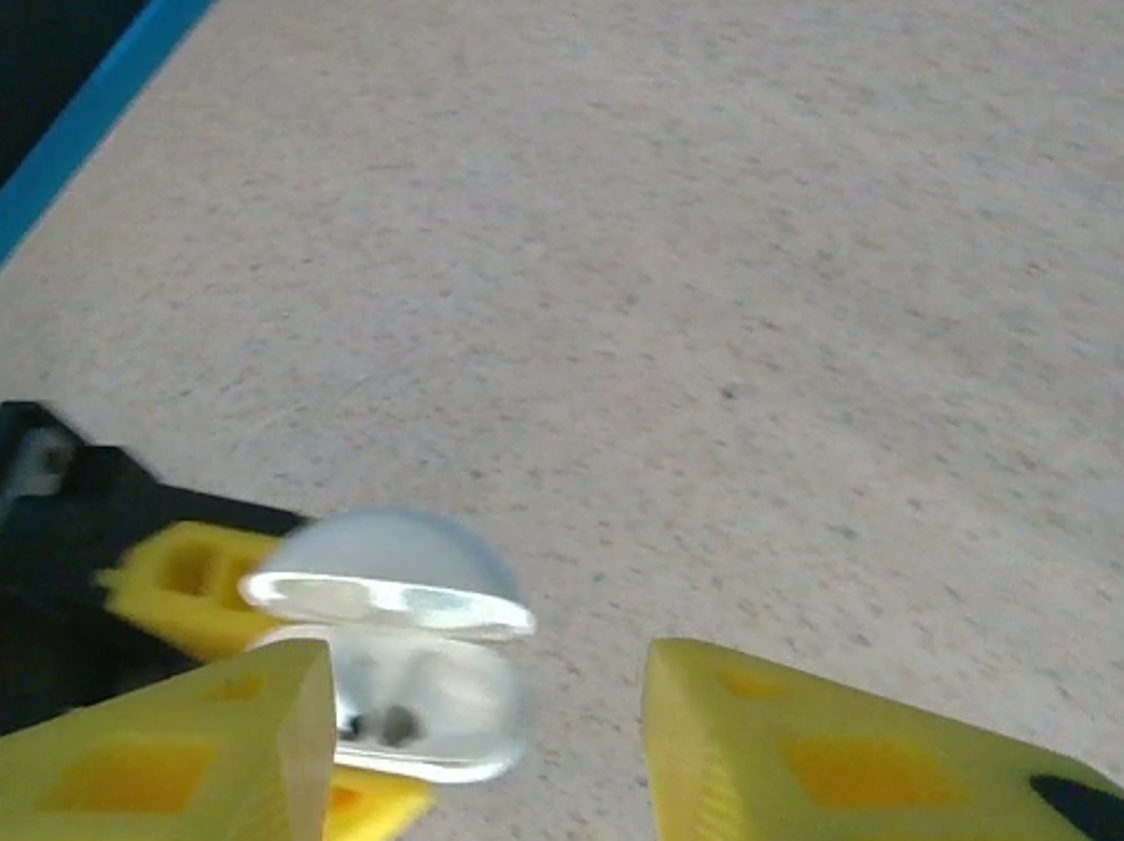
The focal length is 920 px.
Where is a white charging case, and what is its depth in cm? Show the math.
Position in the image: (405, 592)
Edges: (322, 521), (499, 774)
Apparent size = √((499 - 322)² + (774 - 521)²) = 309 px
Actual size ≈ 5.1 cm
Distance from the camera = focal length × actual size / apparent size = 920 × 5.1 / 309 = 15.2 cm
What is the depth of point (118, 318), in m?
0.547
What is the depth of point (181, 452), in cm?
48.5
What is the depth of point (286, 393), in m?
0.473
